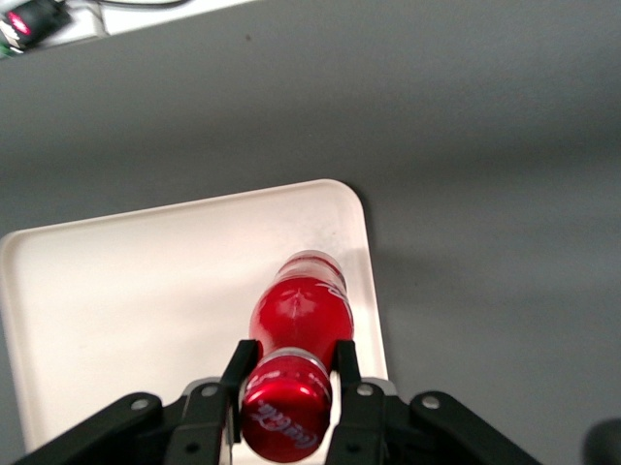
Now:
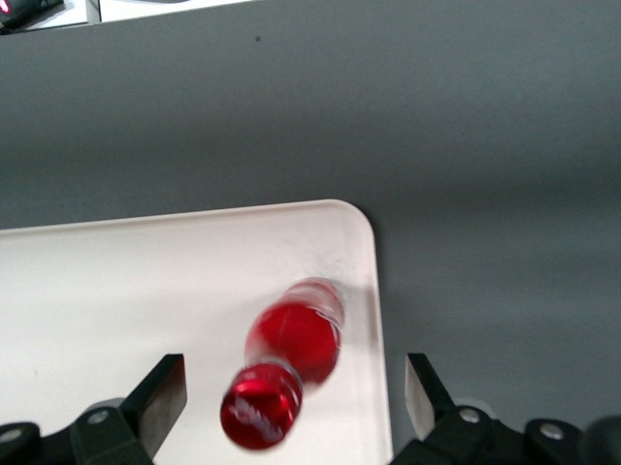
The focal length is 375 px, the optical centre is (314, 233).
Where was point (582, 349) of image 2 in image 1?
[555, 297]
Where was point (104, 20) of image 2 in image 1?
[111, 33]
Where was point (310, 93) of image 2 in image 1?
[298, 84]
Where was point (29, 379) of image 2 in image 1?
[77, 352]
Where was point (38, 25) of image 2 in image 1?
[52, 42]
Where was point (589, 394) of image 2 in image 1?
[562, 336]
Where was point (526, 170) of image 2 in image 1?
[498, 140]
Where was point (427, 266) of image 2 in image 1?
[413, 233]
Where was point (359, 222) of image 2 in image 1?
[349, 197]
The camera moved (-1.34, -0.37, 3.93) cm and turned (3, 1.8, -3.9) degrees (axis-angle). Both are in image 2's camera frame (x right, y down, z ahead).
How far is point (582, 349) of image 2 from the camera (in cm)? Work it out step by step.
Same point in image 1: (555, 297)
Lens distortion: small
Without the rotation = (555, 297) rotated by (-3, -1.8, 3.9) degrees = (536, 332)
Disparity in x = 536 - 582 = -46 px
Pixels from centre = 536 - 314 = 222 px
Depth = (focal length · move right - pixels from centre · move ahead) / disparity = (375 · (-1.34) - 222 · 3.93) / (-46) = (-502.5 - 872.46) / (-46) = -1374.96 / (-46) = 29.9 cm
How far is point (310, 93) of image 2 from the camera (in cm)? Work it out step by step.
Same point in image 1: (298, 84)
Lens distortion: small
Without the rotation = (298, 84) rotated by (-3, -1.8, 3.9) degrees = (296, 105)
Disparity in x = 296 - 310 = -14 px
Pixels from centre = 296 - 314 = -18 px
Depth = (focal length · move right - pixels from centre · move ahead) / disparity = (375 · (-1.34) - (-18) · 3.93) / (-14) = (-502.5 - (-70.74)) / (-14) = -431.76 / (-14) = 30.8 cm
